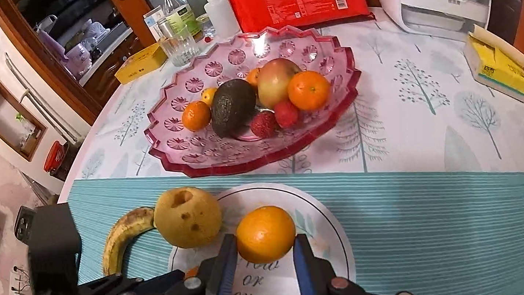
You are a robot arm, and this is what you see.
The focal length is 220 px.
Input: Would the avocado be narrow enough for fingers opened to 3 cm? (yes/no)
Output: No
Input: Which way must the apple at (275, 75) move to reach the banana, left or right?
Output: Left
Input: If the banana stays put, which way does the avocado go to reach it, right or left?
Output: Left
Input: Picture-wise, does getting the banana to the apple require moving it down or up?
Output: Up
Input: To get to the avocado, does the banana need to travel up or down in the frame?
Output: Up
